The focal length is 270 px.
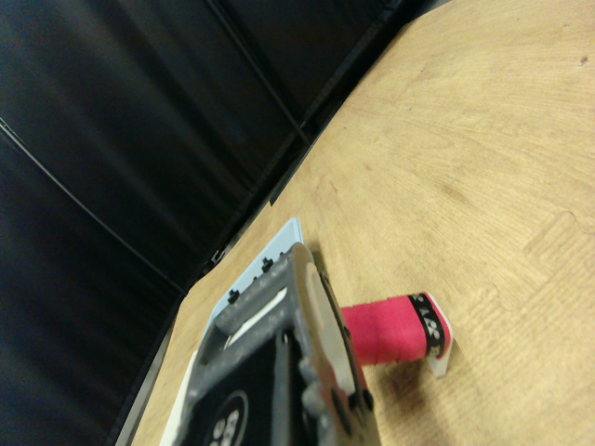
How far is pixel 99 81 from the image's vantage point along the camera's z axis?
51.9cm

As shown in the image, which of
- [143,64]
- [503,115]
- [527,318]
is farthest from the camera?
[143,64]

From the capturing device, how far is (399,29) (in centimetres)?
54.0

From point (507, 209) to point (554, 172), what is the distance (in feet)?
0.111

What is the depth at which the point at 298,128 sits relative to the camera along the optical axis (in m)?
0.595

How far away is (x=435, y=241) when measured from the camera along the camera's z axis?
8.30 inches

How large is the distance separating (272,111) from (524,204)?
48.7cm

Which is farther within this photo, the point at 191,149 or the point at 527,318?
the point at 191,149

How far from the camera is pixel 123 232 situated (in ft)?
2.032

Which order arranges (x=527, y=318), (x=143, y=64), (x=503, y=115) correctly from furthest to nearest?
(x=143, y=64) > (x=503, y=115) > (x=527, y=318)

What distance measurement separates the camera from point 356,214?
0.316 metres

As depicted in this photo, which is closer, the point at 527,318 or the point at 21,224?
the point at 527,318

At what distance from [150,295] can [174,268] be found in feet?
0.265

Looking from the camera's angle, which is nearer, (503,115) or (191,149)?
(503,115)

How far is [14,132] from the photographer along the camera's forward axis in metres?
0.517

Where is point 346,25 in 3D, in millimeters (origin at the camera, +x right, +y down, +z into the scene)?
(125, -348, 530)

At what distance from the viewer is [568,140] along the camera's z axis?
16.8 centimetres

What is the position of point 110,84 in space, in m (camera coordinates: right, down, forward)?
(-0.332, -0.230, 0.523)

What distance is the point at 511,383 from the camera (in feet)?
0.426

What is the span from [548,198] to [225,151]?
1.753 ft

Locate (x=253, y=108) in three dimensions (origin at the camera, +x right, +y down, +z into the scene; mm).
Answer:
(-61, -200, 574)

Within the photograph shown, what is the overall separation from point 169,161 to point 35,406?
0.553m

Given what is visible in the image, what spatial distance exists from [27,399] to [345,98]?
87.7 cm
